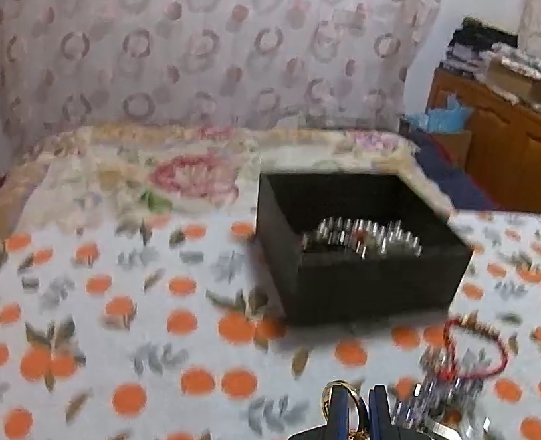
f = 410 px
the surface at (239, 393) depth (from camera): 21.6 cm
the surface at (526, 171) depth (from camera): 149.8 cm
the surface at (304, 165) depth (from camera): 122.0 cm
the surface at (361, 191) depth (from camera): 36.1 cm
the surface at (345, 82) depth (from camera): 210.0 cm
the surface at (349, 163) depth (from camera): 126.3 cm
